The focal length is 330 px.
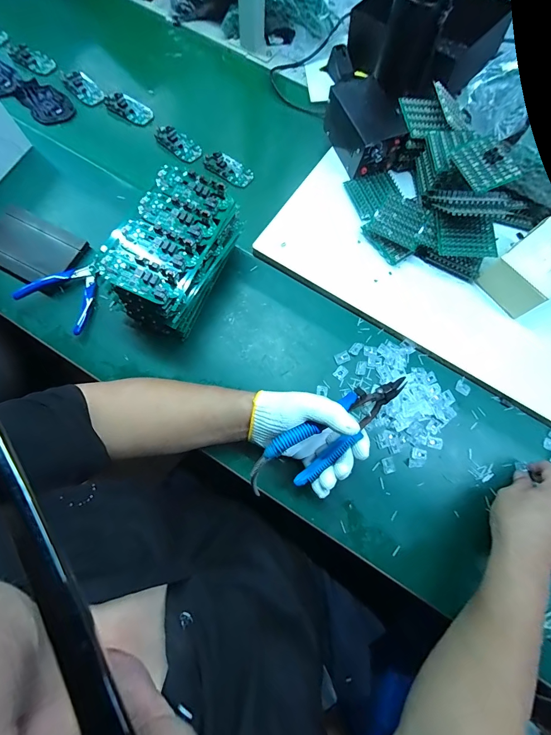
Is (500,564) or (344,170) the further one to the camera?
(344,170)

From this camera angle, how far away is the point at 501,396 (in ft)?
1.598

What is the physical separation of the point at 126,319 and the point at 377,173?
48.7 centimetres

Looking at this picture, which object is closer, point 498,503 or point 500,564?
point 500,564

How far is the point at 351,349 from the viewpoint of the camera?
49.5 centimetres

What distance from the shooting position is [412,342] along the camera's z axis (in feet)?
1.646

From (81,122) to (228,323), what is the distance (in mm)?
477

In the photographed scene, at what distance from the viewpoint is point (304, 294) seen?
1.720 ft

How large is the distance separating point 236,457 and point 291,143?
0.667 metres

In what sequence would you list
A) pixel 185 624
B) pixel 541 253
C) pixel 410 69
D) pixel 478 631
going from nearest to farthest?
pixel 185 624
pixel 478 631
pixel 541 253
pixel 410 69

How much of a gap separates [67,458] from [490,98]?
75.0 centimetres

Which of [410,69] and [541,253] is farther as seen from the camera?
[410,69]

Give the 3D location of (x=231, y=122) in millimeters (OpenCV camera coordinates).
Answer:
(-101, -567, 759)

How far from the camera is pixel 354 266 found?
531 millimetres

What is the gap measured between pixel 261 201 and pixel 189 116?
0.856 feet

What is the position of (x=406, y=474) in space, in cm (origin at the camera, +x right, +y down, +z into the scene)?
(18.0, 14.8, 45.1)

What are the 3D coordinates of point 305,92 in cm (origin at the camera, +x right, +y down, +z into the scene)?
(6.2, -56.2, 67.0)

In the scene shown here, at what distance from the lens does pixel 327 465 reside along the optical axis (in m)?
0.409

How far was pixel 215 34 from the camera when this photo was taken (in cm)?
69.5

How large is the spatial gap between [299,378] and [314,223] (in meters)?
0.262

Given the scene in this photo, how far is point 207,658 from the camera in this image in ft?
0.757

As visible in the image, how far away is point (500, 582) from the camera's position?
0.349m

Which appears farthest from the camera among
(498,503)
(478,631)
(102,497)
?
(498,503)
